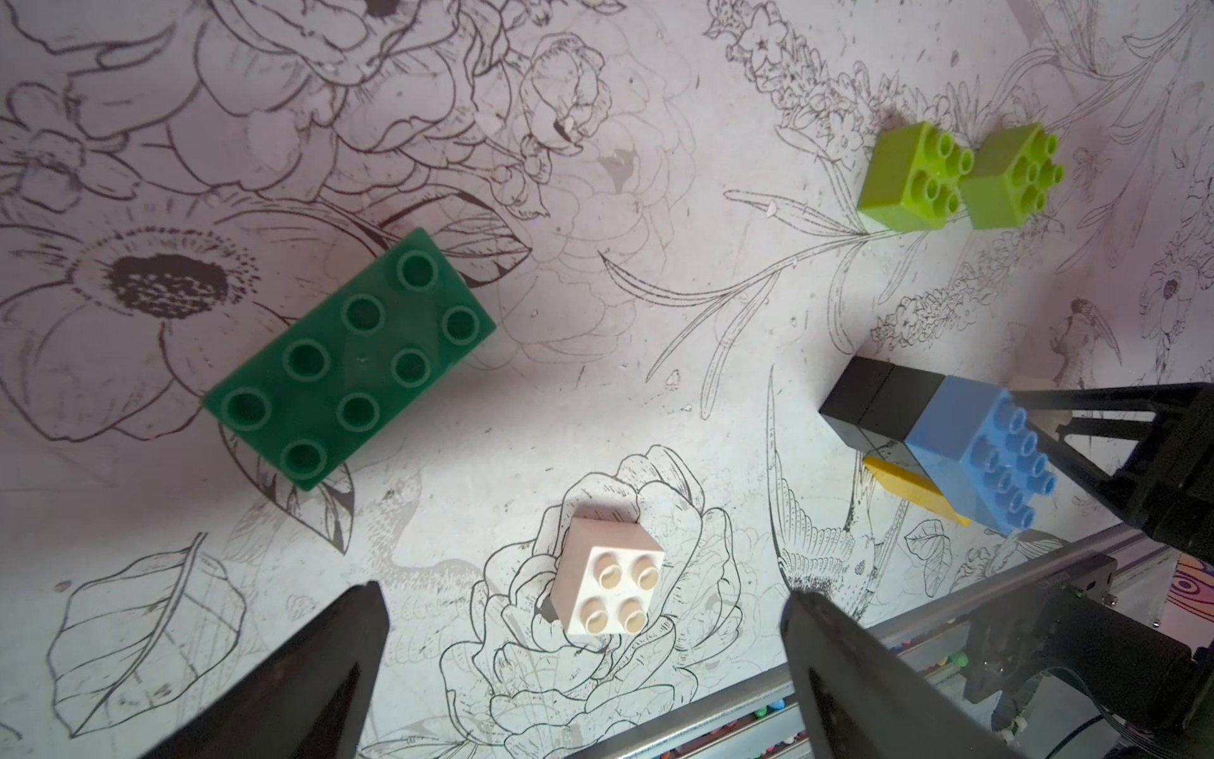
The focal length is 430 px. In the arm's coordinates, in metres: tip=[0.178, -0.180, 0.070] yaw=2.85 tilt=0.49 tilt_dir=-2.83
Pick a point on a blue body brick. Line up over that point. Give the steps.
Blue body brick: pixel (971, 444)
Going straight down, the gripper lands at: (517, 492)
Error right in the picture ≈ 0.153 m
Error up in the picture ≈ 0.013 m
Picture right, in the arm's axes = (cos(yaw), sin(yaw)) = (cos(2.85), sin(2.85)) = (-0.958, 0.287)
Picture up, in the arm's axes = (-sin(yaw), cos(yaw)) = (-0.287, -0.958)
Move = error right * picture right + error up * picture up = 0.153 * (-0.958, 0.287) + 0.013 * (-0.287, -0.958) = (-0.150, 0.031) m
Goal = tip + move = (0.178, -0.180) + (-0.150, 0.031) = (0.028, -0.149) m
Distance to move = sqrt((-0.150)^2 + 0.031^2) = 0.153 m
Lined up before moving (within 0.02 m)? 0.153 >= 0.02, so no
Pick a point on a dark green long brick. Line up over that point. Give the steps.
Dark green long brick: pixel (309, 399)
Going straight down, the gripper lands at: (517, 492)
Error right in the picture ≈ -0.054 m
Error up in the picture ≈ 0.042 m
Picture right, in the arm's axes = (cos(yaw), sin(yaw)) = (cos(2.85), sin(2.85)) = (-0.958, 0.287)
Picture up, in the arm's axes = (-sin(yaw), cos(yaw)) = (-0.287, -0.958)
Move = error right * picture right + error up * picture up = -0.054 * (-0.958, 0.287) + 0.042 * (-0.287, -0.958) = (0.040, -0.056) m
Goal = tip + move = (0.178, -0.180) + (0.040, -0.056) = (0.218, -0.236) m
Distance to move = sqrt(0.040^2 + (-0.056)^2) = 0.069 m
Lined up before moving (within 0.02 m)? 0.069 >= 0.02, so no
